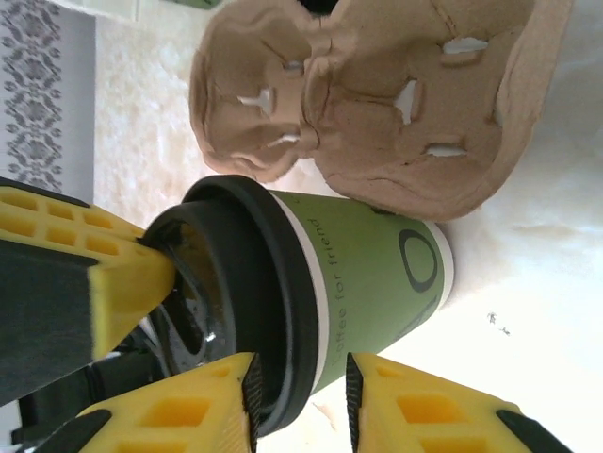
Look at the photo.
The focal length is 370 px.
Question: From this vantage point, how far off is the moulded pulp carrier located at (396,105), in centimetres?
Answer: The depth is 19.6 centimetres.

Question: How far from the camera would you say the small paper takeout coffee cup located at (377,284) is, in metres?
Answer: About 0.127 metres.

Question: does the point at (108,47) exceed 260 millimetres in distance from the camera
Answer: yes

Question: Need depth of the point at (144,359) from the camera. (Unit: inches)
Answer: About 17.5 inches.

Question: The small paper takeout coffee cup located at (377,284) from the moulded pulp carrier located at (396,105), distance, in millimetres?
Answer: Around 112 millimetres, point to point.

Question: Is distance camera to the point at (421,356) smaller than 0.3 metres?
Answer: yes

